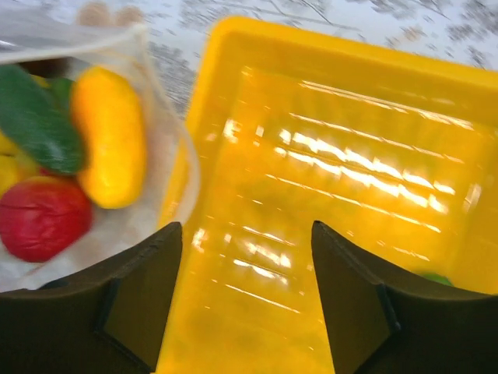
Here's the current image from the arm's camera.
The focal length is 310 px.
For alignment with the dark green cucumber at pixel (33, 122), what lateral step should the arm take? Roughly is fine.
Should be 0.14 m to the left.
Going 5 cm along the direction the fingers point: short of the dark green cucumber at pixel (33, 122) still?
yes
